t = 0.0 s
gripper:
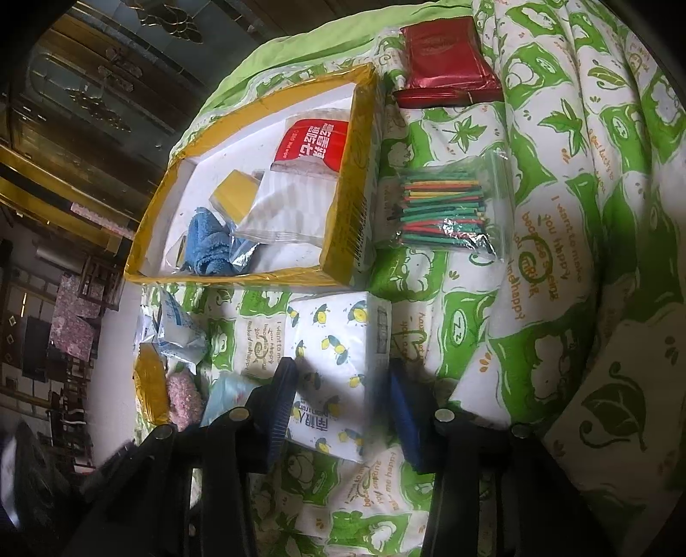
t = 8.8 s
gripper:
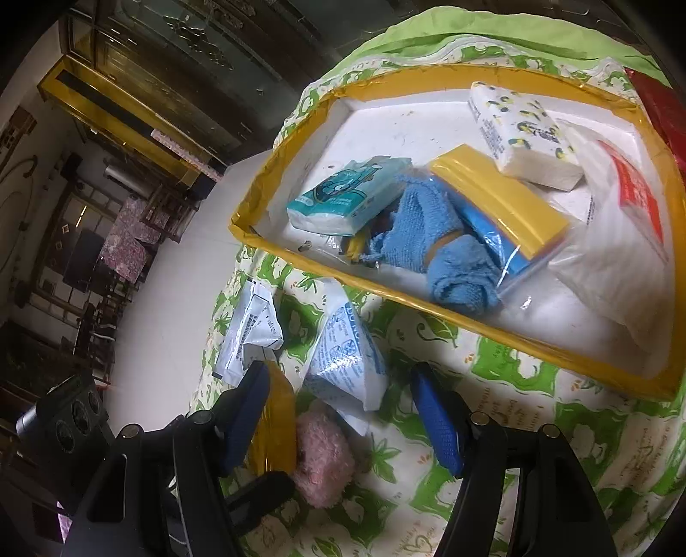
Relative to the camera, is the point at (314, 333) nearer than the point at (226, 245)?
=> Yes
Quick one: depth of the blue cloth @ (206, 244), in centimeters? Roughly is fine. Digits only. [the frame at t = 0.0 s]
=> 17
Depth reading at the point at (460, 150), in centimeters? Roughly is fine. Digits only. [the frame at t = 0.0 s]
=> 12
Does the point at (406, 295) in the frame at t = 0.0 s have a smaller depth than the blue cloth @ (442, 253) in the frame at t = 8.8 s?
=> No
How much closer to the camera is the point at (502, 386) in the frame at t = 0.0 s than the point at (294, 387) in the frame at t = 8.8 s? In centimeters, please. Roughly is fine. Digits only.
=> 9
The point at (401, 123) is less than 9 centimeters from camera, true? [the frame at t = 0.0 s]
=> No
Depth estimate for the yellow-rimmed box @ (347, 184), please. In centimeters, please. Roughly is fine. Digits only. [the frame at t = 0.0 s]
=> 12
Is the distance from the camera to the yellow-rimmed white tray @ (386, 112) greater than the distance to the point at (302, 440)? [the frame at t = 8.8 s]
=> Yes
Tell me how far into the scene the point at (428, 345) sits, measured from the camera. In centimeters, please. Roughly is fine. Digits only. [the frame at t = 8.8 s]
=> 12
